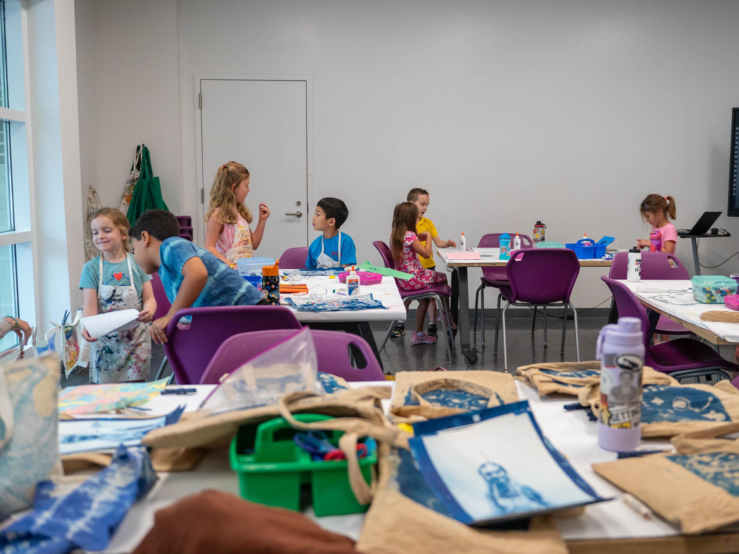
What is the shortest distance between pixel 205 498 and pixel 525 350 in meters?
4.34

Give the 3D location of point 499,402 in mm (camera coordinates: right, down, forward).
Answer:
(262, 254, 1280)

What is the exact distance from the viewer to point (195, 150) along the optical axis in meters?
5.95

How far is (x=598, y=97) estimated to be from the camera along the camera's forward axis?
5.95 meters

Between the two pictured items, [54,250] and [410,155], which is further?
[410,155]

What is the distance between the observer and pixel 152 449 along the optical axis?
113 centimetres

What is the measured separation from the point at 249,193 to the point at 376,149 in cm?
126

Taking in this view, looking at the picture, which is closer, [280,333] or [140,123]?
[280,333]

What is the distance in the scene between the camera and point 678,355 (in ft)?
9.33

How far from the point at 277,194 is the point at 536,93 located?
262 centimetres

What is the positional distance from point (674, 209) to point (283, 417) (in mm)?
5461

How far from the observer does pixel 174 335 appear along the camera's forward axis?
2211 mm

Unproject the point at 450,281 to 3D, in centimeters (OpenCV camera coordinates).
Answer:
(83, 4, 650)

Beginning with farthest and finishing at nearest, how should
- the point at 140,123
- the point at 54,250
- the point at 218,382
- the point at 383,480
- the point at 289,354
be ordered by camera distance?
the point at 140,123, the point at 54,250, the point at 218,382, the point at 289,354, the point at 383,480

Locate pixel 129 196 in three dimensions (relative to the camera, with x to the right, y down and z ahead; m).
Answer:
(-2.11, -0.71, 5.67)

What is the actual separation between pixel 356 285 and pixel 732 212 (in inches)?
172

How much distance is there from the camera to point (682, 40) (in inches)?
231

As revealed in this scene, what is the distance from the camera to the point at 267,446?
0.97 m

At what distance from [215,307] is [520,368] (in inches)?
42.4

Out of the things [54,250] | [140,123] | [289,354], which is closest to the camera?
[289,354]

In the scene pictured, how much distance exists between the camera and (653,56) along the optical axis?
19.4 feet

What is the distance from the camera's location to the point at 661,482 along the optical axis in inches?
37.6
